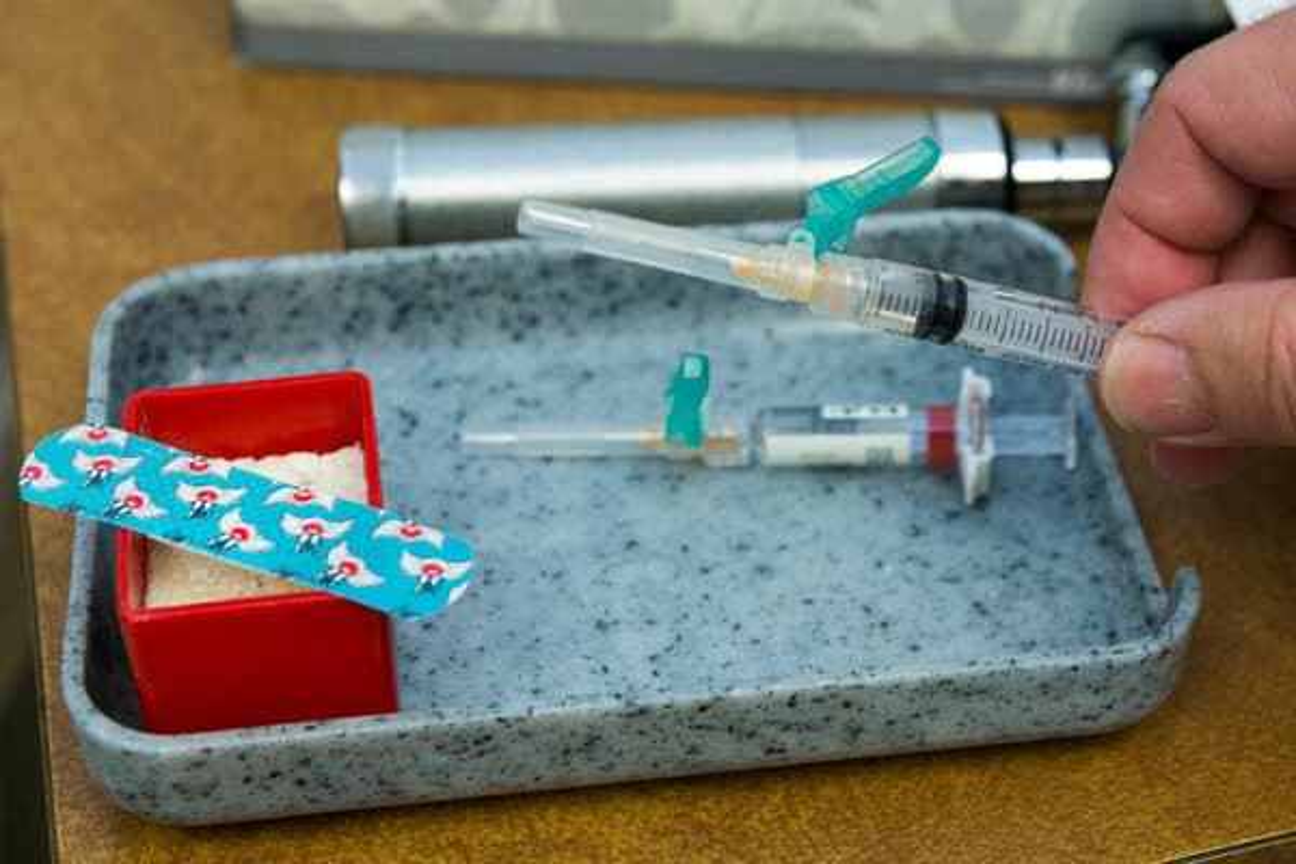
### How long is the small syringe seen at 819,439 in reality?
4.5 in

### Hey, how wide's the large syringe seen at 847,288?
0.4 in

### Width of the red plastic container please.
1.7 in

### What distance is the chrome cylinder from the camera at?
20.1 in

### Width across the teal needle cap seen at 860,195, please.
0.3 in

### What's the camera's distance to the red plastic container?
15.6 in

